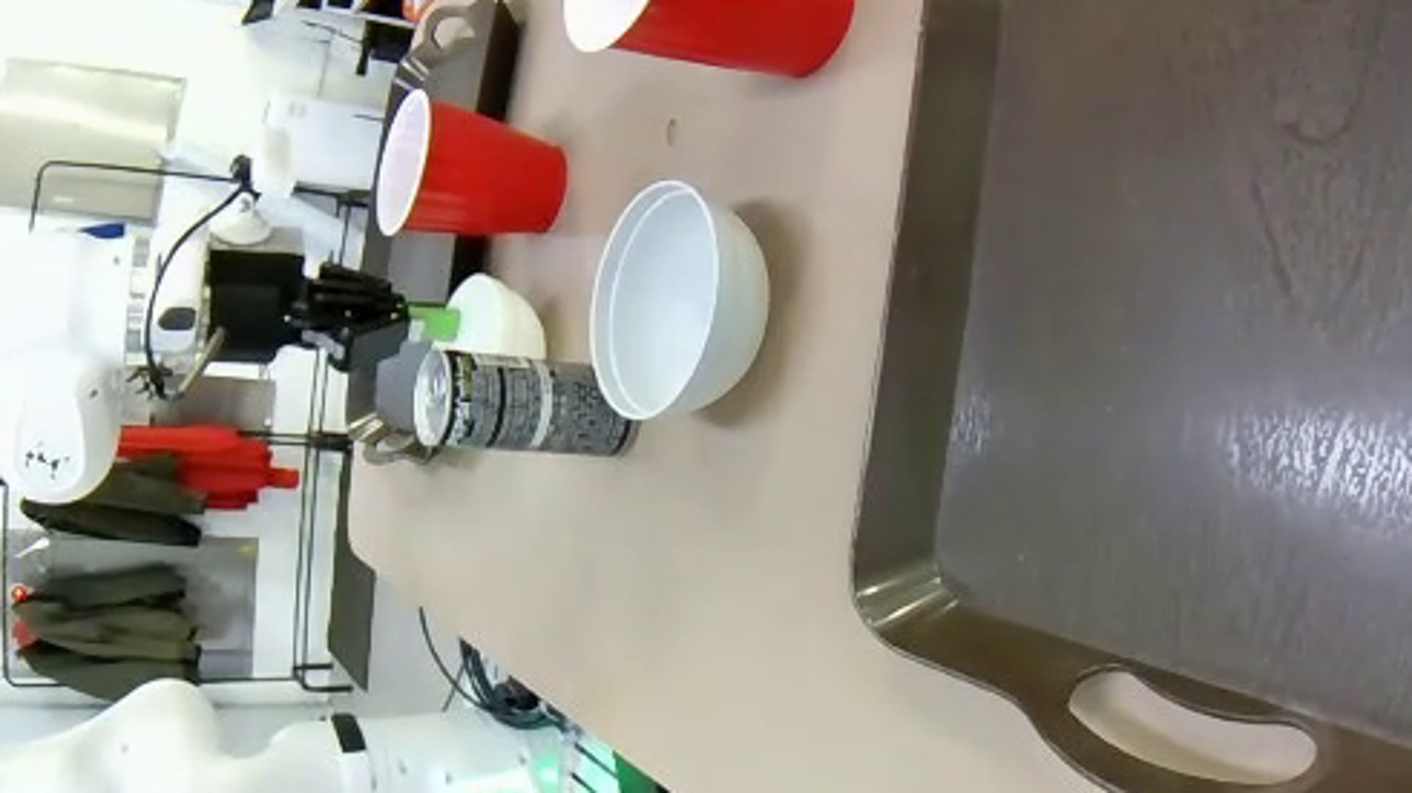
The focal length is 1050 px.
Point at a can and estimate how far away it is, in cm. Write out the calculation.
Pixel: (478, 400)
Edges: (524, 449), (528, 360)
Size in the image = sqrt((528 - 524)^2 + (449 - 360)^2) = 89 px
Actual size ≈ 4.7 cm
Distance from the camera = focal length * actual size / size in the image = 1050 * 4.7 / 89 = 55.4 cm
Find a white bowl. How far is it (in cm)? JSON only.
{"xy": [682, 277], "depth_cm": 52.7}
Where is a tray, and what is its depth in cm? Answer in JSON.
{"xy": [1275, 386], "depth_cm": 28.2}
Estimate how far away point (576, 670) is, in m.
0.634
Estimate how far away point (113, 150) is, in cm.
319.4
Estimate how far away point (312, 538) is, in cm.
392.6
